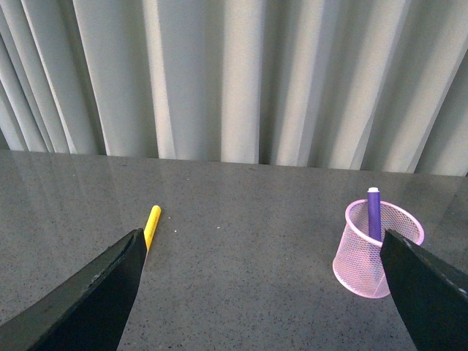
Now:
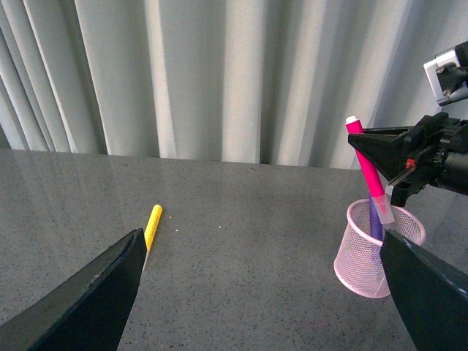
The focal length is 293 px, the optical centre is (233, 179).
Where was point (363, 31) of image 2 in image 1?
[361, 31]
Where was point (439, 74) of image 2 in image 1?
moved
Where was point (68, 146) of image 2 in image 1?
[67, 147]
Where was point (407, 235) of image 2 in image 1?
[406, 236]
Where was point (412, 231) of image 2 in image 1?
[410, 231]
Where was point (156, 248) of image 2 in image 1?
[155, 249]
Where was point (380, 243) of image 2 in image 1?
[379, 243]
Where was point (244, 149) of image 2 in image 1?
[243, 150]
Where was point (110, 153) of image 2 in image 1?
[108, 154]
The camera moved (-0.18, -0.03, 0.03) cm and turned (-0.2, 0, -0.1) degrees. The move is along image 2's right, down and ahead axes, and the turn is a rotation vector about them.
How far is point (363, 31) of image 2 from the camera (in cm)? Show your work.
In image 1: (361, 31)
Lens distortion: small
With the camera's turn undone = (361, 31) rotated by (0.2, 0, 0.1) degrees = (361, 30)
Parallax in x = 361 − 363 = -2 px, too small to triangulate
Estimated depth ≈ 53.2 cm
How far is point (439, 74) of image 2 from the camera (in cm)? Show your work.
In image 1: it moved, so can't triangulate
Estimated depth ≈ 25.4 cm
